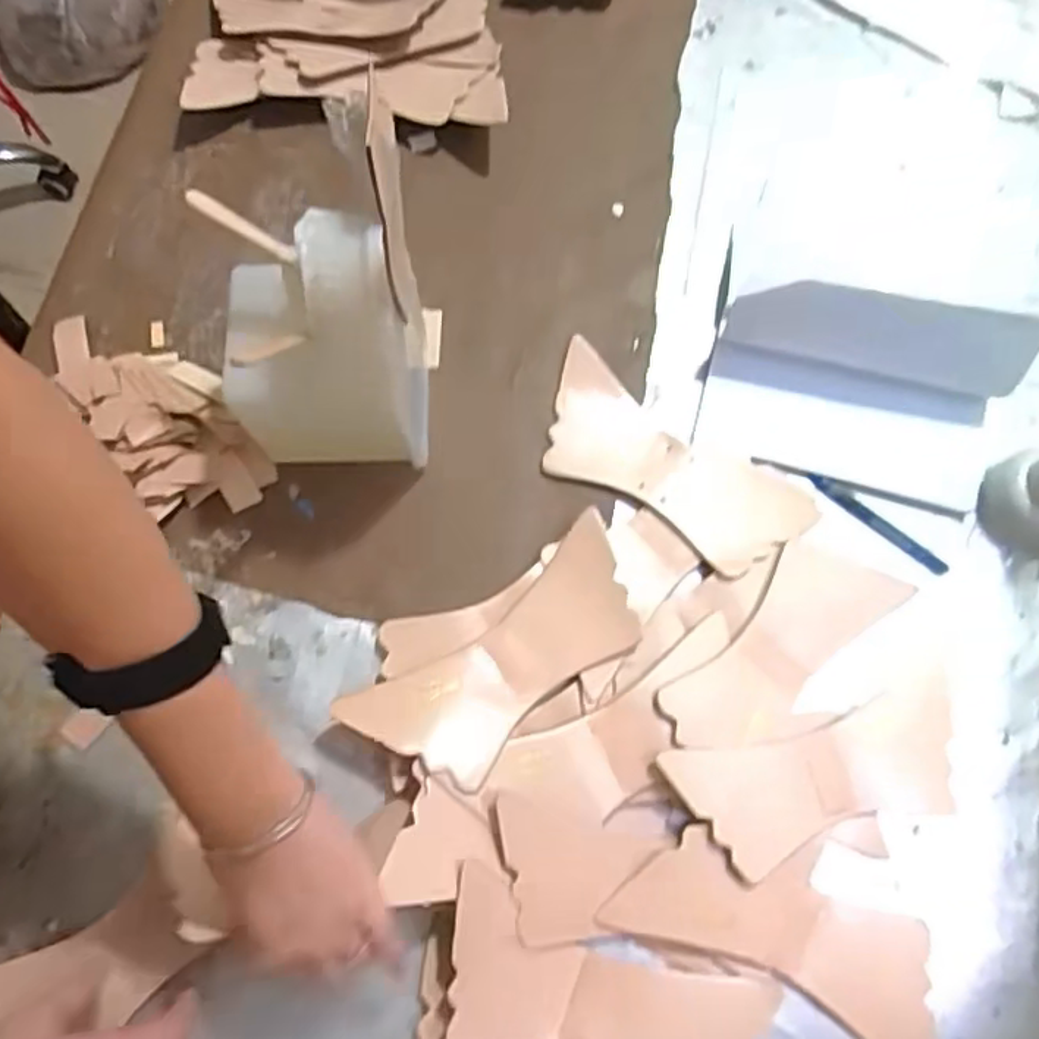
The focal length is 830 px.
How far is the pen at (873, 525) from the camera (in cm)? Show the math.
Opposite edges: (810, 474), (945, 573)
Physical size across the view ~ 12.4 cm
Apparent size = sqrt((945 - 810)**2 + (573 - 474)**2) = 167 px
Distance from the camera = focal length * physical size / apparent size = 830 * 12.4 / 167 = 61.6 cm
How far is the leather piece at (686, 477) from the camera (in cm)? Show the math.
Opposite edges: (565, 355), (811, 526)
Physical size across the view ~ 22.1 cm
Apparent size = sqrt((811 - 565)**2 + (526 - 355)**2) = 300 px
Distance from the camera = focal length * physical size / apparent size = 830 * 22.1 / 300 = 61.1 cm
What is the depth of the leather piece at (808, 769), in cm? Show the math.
Opposite edges: (665, 781), (948, 699)
Physical size across the view ~ 19.4 cm
Apparent size = sqrt((948 - 665)**2 + (781 - 699)**2) = 295 px
Distance from the camera = focal length * physical size / apparent size = 830 * 19.4 / 295 = 54.6 cm
